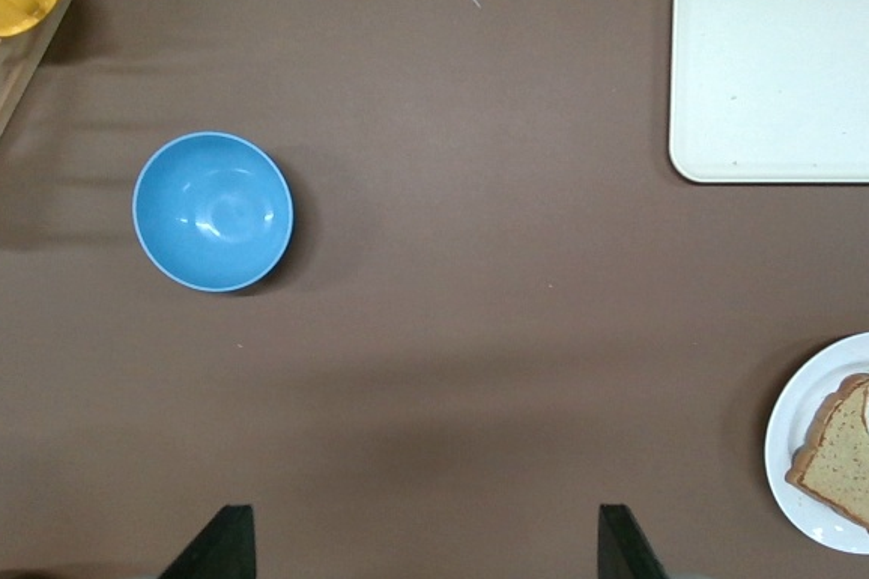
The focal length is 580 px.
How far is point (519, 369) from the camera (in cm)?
56.4
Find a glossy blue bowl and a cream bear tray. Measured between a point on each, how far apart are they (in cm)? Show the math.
Glossy blue bowl: pixel (211, 199), depth ≈ 52.5 cm
Cream bear tray: pixel (806, 63), depth ≈ 54.2 cm
Gap across the image ≈ 56.6 cm
Depth gap = 54.2 − 52.5 = 1.7 cm
Total distance = √(gap across the image² + depth gap²) = √(56.6² + 1.7²) = 56.6 cm
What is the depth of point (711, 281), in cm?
56.1
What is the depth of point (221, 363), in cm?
55.6
